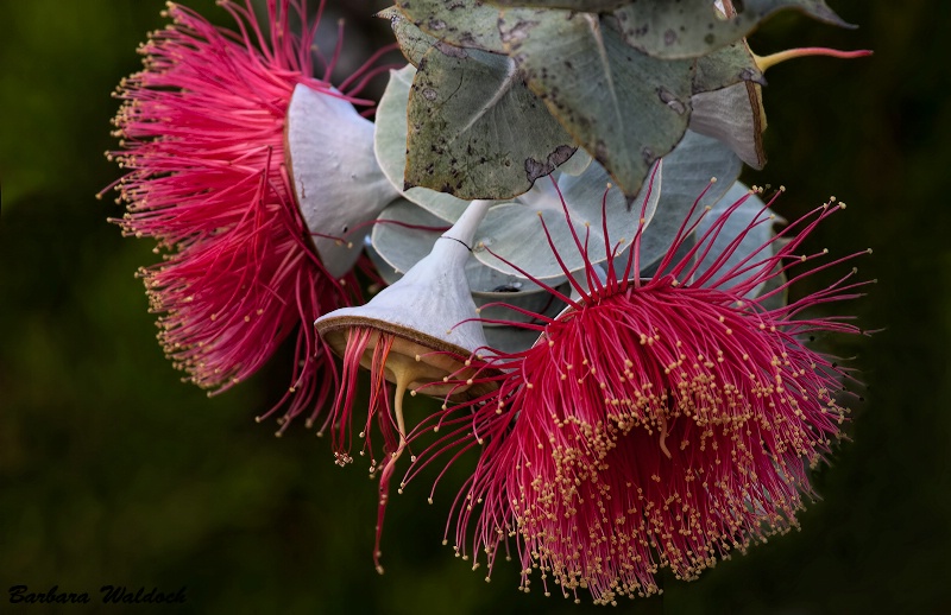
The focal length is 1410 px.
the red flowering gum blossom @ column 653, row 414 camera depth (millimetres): 237
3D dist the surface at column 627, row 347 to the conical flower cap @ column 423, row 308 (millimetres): 36
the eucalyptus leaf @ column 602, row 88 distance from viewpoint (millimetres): 207
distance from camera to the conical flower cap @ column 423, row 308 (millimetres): 247
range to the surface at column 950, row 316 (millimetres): 298
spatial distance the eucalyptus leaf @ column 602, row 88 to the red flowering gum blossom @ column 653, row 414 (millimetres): 59
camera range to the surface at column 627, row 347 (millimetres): 243
